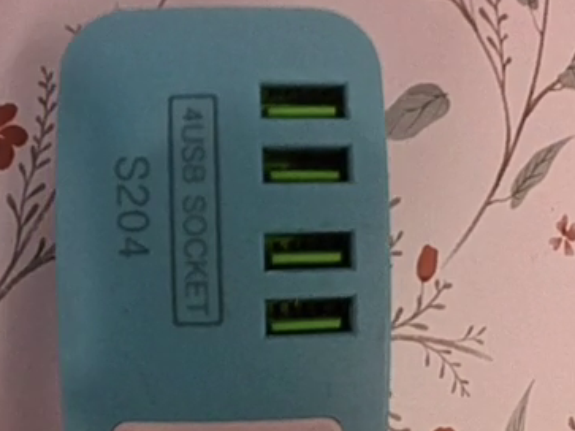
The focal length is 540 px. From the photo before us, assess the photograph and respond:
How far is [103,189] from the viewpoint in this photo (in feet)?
0.235

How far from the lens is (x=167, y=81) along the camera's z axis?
7.4 centimetres

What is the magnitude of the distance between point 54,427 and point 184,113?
7.2 cm

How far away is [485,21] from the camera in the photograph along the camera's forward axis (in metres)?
0.134

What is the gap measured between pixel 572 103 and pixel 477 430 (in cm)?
9.3

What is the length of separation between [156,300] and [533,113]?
11.3 centimetres

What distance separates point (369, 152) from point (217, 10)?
31 millimetres

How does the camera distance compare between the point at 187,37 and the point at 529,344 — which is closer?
the point at 187,37

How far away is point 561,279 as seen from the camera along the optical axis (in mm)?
132

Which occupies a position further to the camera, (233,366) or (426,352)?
(426,352)

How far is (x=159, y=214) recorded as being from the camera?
0.073 m

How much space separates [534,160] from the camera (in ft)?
0.438

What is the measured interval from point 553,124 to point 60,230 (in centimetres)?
12.7

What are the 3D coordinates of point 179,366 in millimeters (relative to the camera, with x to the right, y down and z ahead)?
(-15, 21, 72)

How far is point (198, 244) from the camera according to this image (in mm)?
73

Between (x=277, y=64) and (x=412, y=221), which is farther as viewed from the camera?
(x=412, y=221)

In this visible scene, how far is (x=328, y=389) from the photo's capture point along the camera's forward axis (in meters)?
0.075

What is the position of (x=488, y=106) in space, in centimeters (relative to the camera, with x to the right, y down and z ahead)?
(5.2, -2.8, 13.1)

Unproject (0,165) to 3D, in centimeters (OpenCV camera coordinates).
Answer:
(-6.0, -1.1, 10.2)

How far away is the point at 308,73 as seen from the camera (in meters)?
0.076
